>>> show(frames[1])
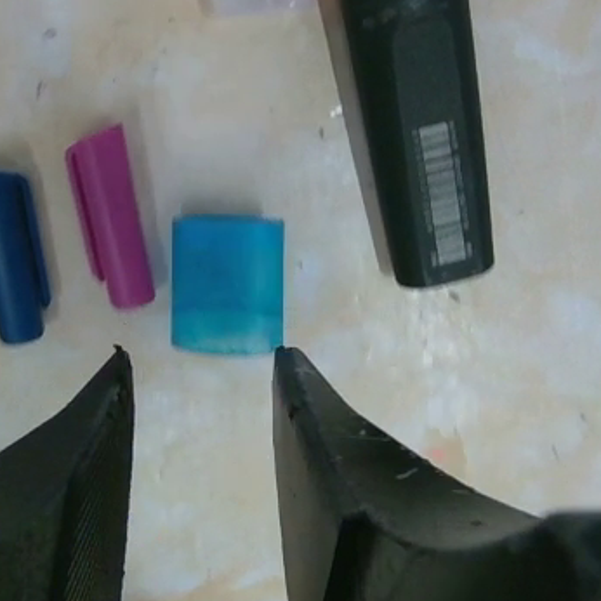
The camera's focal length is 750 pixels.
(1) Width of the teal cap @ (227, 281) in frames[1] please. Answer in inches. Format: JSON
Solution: {"estimate_in": 1.0}
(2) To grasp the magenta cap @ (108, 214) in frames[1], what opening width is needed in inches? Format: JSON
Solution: {"estimate_in": 0.5}
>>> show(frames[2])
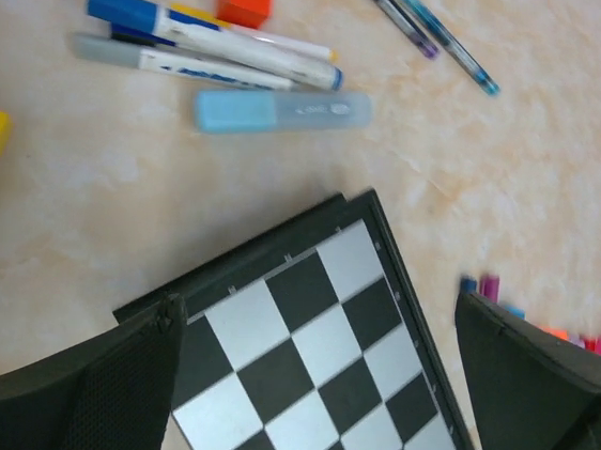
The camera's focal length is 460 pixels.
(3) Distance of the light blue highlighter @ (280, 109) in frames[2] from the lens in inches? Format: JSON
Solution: {"estimate_in": 10.7}
